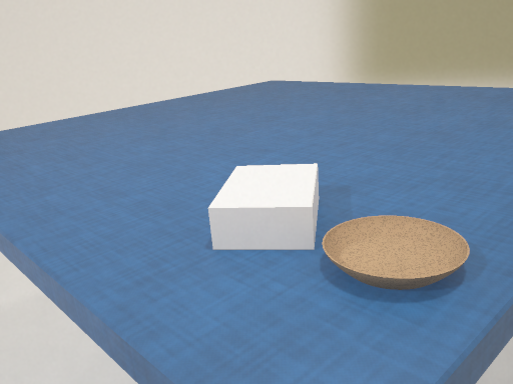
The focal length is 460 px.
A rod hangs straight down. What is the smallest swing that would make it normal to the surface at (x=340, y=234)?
52 deg
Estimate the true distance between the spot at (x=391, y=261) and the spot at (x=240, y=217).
108 millimeters
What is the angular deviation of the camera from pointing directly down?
71 deg
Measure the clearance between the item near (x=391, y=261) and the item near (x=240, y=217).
10 millimeters
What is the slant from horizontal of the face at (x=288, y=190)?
0 deg
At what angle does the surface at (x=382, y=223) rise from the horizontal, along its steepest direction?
53 deg
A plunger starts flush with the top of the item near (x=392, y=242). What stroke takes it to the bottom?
12 millimeters
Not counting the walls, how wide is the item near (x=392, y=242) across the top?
89 millimeters
